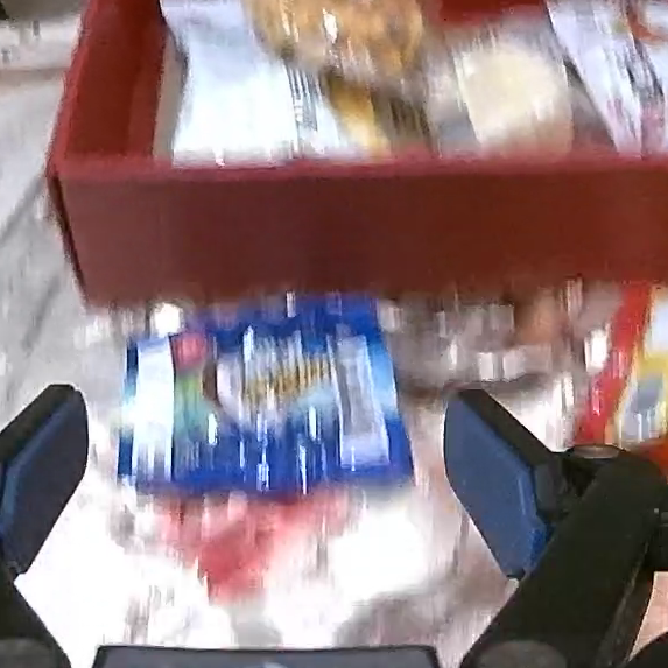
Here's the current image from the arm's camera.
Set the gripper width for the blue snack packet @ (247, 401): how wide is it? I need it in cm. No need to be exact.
9 centimetres or so.
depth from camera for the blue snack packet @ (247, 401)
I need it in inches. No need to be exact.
The blue snack packet @ (247, 401) sits about 11 inches away.
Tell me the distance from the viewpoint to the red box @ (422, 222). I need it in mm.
Estimated at 283 millimetres.
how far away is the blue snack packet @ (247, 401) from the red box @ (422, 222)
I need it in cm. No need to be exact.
I get 8 centimetres.
